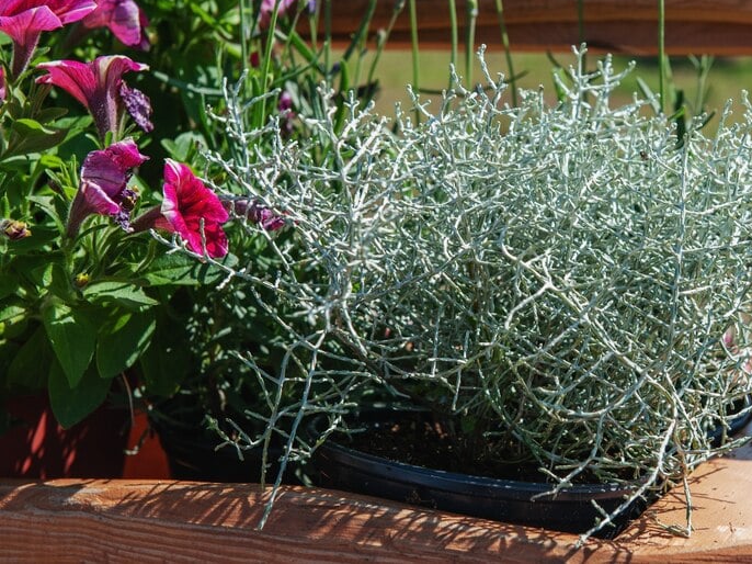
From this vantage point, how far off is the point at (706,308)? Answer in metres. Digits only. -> 0.832
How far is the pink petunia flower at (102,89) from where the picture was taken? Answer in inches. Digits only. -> 33.6
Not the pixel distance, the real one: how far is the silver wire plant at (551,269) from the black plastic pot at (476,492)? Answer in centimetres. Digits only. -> 10.9
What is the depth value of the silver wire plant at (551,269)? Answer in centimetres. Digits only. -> 82.9
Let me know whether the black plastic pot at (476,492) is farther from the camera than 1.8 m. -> No.
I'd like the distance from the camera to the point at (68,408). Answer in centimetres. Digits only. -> 86.4
